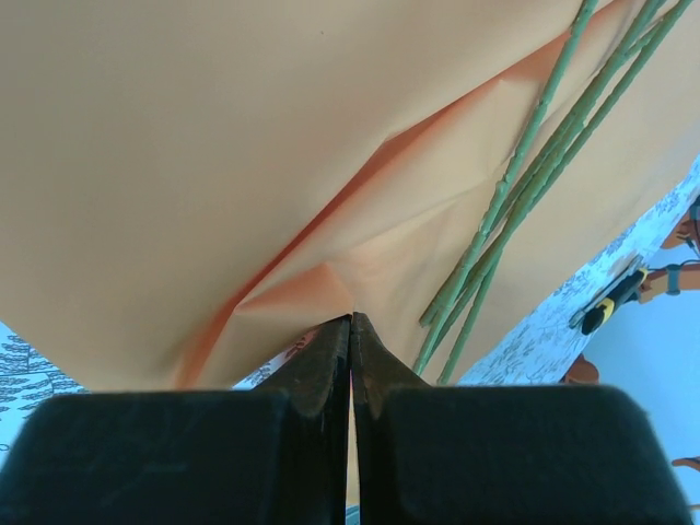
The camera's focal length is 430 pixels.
Point 430,105 has a depth from the camera of 162 millimetres.
Measured from the camera, point 562,287 is 419 millimetres away.
From where the picture was taken, point 118,149 is about 108 millimetres away.
Point 552,269 has a depth from the camera of 368 millimetres.
Measured point to point, point 552,269 and point 430,105 are 262 millimetres apart.
Of point 167,55 and point 498,226, the more remote from the camera is point 498,226.
The z-distance from the camera to point 243,166 is 129 millimetres.
The segment joining point 498,226 and point 118,149 has a length of 207 millimetres.
